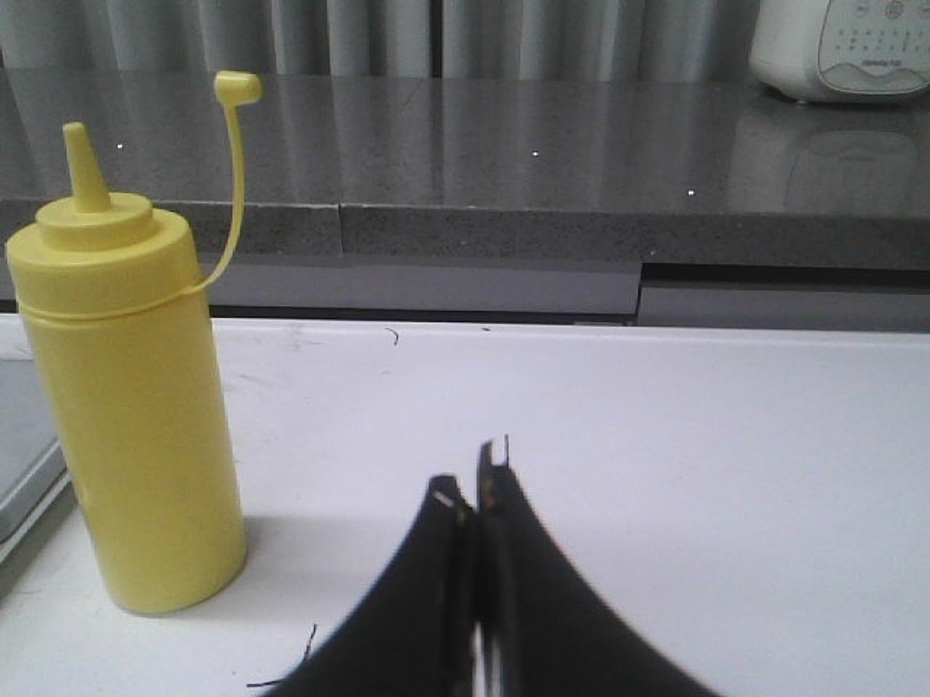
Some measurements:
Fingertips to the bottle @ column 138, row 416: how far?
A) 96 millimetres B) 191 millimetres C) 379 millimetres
B
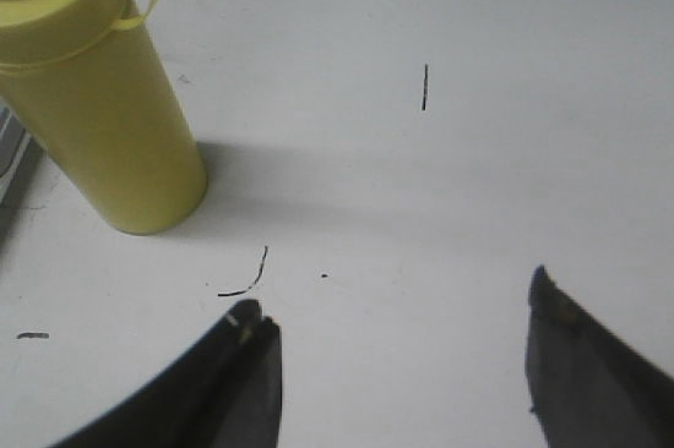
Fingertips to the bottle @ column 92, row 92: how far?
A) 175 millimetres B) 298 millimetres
A
